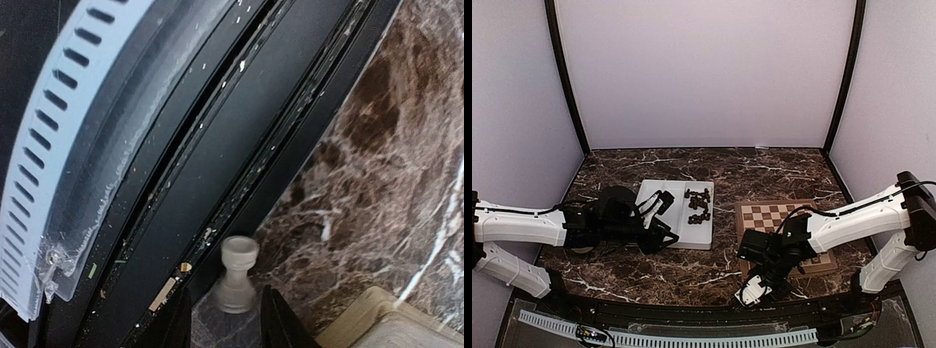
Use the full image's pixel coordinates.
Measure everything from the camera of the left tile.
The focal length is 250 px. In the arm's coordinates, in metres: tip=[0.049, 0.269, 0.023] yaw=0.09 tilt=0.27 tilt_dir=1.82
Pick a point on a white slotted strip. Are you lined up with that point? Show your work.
White slotted strip: pixel (64, 145)
Spot straight below the gripper: (227, 289)
Offset right in the picture: about -0.074 m
Offset up in the picture: about 0.064 m
Picture right, in the arm's axes = (cos(yaw), sin(yaw)) = (cos(0.09), sin(0.09)) = (0.996, 0.090)
Picture up, in the arm's axes = (-sin(yaw), cos(yaw)) = (-0.090, 0.996)
Move = offset right * picture right + offset up * picture up = -0.074 * (0.996, 0.090) + 0.064 * (-0.090, 0.996) = (-0.079, 0.057) m
Target = tip + move = (0.049, 0.269) + (-0.079, 0.057) = (-0.030, 0.326) m
Length of the move = sqrt((-0.079)^2 + 0.057^2) = 0.097 m
Lined up (within 0.02 m)? 0.097 >= 0.02, so no
